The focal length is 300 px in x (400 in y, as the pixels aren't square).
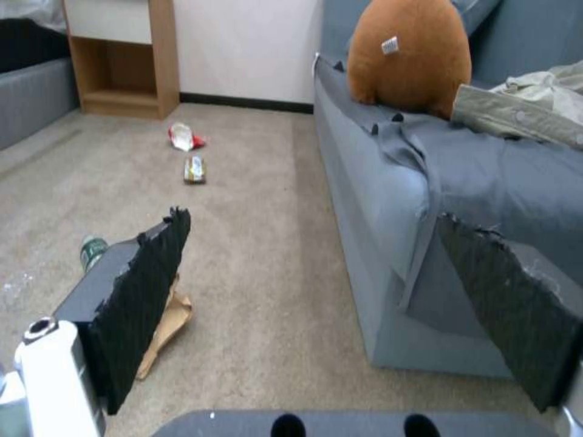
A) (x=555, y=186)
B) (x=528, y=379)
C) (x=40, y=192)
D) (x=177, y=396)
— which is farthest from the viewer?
(x=40, y=192)

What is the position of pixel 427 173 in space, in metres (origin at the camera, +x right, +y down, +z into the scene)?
(0.175, -0.045, 0.381)

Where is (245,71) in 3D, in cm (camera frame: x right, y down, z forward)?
(-28.0, -66.7, 176.5)

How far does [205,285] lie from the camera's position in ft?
2.238

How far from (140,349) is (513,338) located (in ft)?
0.350

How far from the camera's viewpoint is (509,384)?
55.2 centimetres

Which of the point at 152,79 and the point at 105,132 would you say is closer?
the point at 105,132

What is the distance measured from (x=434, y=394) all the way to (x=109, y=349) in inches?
23.08

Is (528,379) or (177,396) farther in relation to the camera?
(177,396)

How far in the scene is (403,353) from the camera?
1.749 ft

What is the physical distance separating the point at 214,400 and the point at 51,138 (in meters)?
1.260

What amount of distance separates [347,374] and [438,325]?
18.8 centimetres

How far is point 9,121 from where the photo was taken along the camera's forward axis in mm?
1129

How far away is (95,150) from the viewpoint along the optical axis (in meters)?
1.187

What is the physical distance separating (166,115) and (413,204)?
151.6cm

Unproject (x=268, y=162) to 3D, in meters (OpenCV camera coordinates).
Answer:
(-0.099, -0.178, 1.239)

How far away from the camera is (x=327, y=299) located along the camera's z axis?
0.682 meters

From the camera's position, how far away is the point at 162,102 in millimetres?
1540

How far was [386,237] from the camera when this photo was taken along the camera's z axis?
43.9 cm

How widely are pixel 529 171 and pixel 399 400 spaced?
33.9 centimetres

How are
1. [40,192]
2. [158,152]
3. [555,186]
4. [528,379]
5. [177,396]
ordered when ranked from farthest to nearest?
[158,152] > [40,192] > [177,396] > [555,186] > [528,379]

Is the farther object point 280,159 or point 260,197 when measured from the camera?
point 280,159

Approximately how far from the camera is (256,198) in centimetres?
101.0
